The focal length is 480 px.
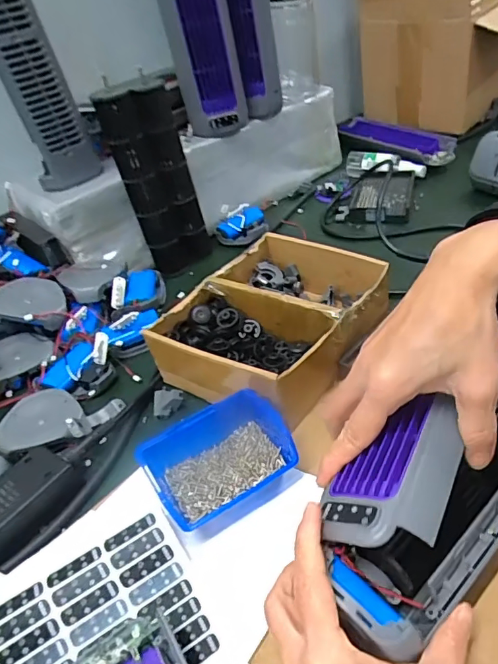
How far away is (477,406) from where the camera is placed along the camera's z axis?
261 millimetres

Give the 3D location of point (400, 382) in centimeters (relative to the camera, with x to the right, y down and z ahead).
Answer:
(8.9, 3.0, 27.2)

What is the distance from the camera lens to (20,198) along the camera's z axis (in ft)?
2.312

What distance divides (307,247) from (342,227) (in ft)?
0.632

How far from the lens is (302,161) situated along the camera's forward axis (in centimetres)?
85.3

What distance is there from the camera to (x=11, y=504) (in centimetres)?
40.4

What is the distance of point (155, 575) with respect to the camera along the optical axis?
0.347 meters

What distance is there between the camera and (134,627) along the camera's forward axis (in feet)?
1.048

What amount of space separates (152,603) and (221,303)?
1.003 ft

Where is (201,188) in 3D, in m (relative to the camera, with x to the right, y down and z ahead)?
(-0.062, -0.204, 0.761)

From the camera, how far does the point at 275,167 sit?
82.5 cm

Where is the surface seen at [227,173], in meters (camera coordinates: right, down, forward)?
(-0.024, -0.233, 0.776)

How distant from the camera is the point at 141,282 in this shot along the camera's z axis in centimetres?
67.9

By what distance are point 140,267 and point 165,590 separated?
0.480 metres

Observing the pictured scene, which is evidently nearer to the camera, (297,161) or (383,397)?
(383,397)

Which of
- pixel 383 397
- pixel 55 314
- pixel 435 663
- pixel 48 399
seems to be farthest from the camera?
pixel 55 314

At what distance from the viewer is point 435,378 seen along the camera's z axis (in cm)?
26.6

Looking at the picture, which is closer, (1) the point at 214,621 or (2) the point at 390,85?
(1) the point at 214,621

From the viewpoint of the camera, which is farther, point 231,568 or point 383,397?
point 231,568

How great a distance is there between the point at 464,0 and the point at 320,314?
29.57 inches

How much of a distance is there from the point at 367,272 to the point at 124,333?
28.2 centimetres

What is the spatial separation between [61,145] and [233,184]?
0.244 m

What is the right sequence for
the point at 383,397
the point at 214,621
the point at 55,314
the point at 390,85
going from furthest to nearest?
the point at 390,85 → the point at 55,314 → the point at 214,621 → the point at 383,397
